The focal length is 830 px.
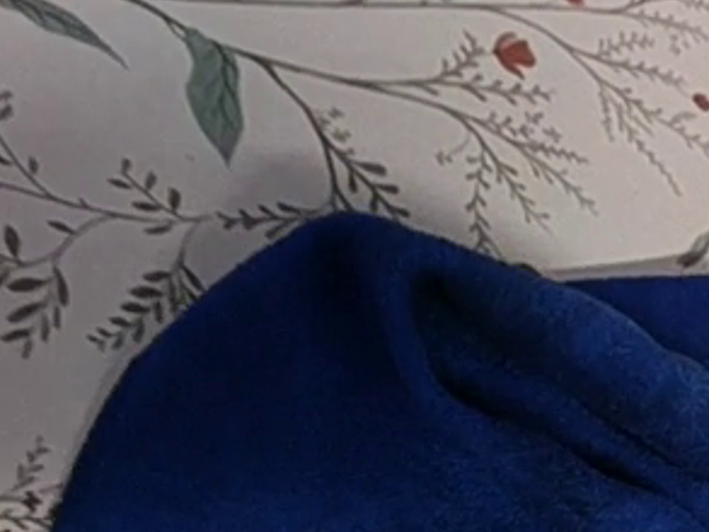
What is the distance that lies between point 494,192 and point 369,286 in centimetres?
5.5

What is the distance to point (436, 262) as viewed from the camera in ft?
0.671

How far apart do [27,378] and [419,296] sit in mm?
97

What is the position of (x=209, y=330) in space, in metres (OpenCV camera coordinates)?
(-0.034, 0.015, 0.194)

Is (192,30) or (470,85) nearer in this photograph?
(192,30)

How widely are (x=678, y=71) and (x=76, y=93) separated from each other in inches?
8.13

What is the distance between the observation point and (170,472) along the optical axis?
183 millimetres

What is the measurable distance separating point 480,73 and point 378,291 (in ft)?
0.276

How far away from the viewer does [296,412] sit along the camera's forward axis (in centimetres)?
19.6

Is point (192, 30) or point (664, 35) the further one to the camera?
point (664, 35)

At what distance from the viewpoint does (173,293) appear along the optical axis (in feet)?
0.641

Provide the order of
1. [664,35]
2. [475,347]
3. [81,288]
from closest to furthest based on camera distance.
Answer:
[81,288], [475,347], [664,35]

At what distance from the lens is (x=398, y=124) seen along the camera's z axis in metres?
0.231

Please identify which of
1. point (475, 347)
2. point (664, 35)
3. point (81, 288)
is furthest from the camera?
point (664, 35)

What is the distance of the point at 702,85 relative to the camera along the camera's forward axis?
0.921ft

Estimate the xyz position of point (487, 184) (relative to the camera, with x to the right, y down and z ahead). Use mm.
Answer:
(38, -23, 235)

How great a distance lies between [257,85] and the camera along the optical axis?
0.719 ft

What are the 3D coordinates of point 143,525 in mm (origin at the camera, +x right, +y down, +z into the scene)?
(-47, 59, 177)

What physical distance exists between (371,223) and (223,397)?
56mm

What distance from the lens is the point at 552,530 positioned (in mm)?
205

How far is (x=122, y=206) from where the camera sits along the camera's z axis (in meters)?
0.197

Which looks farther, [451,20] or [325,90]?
[451,20]

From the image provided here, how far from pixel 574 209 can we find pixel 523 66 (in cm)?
4.9
